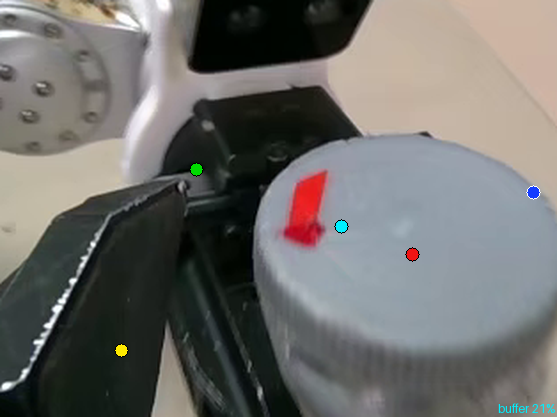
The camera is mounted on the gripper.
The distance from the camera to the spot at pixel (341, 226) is 10.2cm.
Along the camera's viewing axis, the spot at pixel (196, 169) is 16.6cm out.
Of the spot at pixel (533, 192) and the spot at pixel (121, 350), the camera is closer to the spot at pixel (121, 350).
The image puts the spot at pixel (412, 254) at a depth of 9.7cm.
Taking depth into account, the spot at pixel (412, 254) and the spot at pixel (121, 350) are 4.0cm apart.
